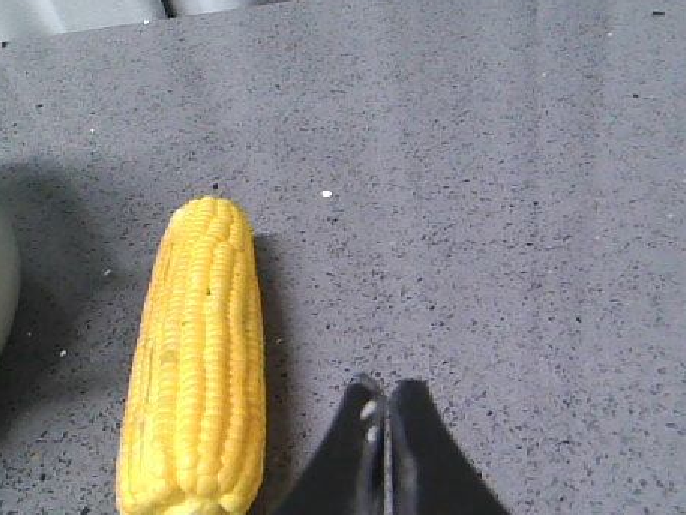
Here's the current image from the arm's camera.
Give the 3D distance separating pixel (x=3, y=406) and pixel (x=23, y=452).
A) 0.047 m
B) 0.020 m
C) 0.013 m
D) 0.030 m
D

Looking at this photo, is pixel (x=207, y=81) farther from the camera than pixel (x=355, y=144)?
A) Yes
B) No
A

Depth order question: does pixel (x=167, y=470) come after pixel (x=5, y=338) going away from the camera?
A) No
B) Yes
A

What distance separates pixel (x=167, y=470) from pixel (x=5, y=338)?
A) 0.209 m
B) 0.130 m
B

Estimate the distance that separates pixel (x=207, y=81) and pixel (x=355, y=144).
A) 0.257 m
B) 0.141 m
B

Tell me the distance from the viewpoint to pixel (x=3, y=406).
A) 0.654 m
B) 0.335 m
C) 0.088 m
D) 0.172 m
B

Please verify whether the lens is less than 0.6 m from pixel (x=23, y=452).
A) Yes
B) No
A

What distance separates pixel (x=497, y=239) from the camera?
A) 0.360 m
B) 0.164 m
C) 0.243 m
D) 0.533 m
A

